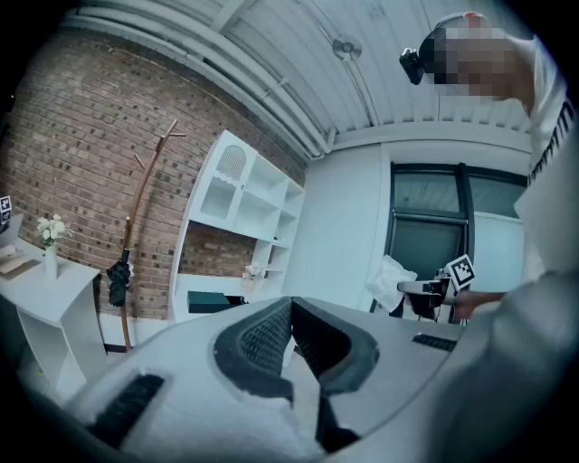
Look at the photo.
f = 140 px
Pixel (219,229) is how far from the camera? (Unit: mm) 1144
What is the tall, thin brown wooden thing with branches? A coat rack
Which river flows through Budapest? The Danube
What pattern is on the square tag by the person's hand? It has a black and white square marker pattern.
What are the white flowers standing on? A white table
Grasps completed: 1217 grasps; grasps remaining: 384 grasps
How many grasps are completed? 1217 grasps
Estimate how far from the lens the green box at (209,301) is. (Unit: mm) 682
